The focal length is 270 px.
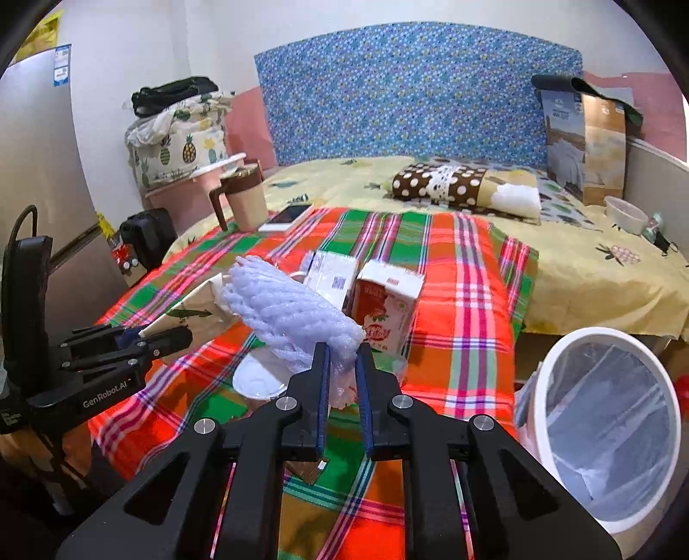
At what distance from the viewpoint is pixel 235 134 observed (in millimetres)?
1473

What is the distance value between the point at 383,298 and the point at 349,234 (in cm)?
25.3

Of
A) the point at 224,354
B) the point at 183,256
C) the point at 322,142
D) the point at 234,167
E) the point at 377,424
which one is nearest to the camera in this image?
the point at 377,424

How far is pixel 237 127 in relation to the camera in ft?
4.725

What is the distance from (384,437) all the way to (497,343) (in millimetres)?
208

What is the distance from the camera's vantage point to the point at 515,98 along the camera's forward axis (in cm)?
87.3

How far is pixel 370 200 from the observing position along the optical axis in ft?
2.758

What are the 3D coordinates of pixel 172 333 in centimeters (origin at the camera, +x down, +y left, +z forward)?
(3.7, 12.8, 17.6)

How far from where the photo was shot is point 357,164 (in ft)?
4.168

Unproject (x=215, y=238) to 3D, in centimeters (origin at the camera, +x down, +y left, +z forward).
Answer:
(-10.3, 26.7, 53.3)

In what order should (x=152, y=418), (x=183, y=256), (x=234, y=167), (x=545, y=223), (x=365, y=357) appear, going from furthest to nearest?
1. (x=234, y=167)
2. (x=545, y=223)
3. (x=183, y=256)
4. (x=152, y=418)
5. (x=365, y=357)

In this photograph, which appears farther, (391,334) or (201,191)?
(201,191)

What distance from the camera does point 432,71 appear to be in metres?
0.965

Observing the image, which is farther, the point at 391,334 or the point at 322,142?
the point at 322,142

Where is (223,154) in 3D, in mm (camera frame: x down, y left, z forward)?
(-661, 573, 1135)

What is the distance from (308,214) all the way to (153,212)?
96.5cm

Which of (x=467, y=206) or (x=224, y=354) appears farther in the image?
(x=467, y=206)

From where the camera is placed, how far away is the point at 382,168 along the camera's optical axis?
1170 mm

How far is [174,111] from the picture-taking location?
0.814m

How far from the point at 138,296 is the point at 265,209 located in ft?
1.055

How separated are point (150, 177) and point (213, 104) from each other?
468mm

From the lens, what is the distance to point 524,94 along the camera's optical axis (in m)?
0.835

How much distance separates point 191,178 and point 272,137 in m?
0.686
